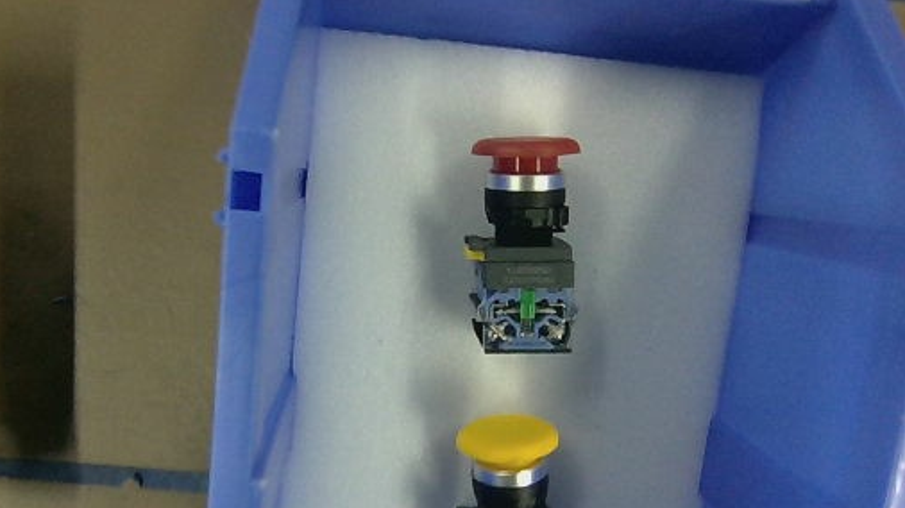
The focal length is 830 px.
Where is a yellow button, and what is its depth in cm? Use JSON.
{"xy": [512, 440], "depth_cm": 31.5}
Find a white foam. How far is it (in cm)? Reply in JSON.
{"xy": [392, 369], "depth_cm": 33.6}
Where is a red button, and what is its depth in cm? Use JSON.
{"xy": [519, 154], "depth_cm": 28.9}
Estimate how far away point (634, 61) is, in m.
0.316
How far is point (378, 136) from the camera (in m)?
0.321
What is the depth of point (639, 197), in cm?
32.5
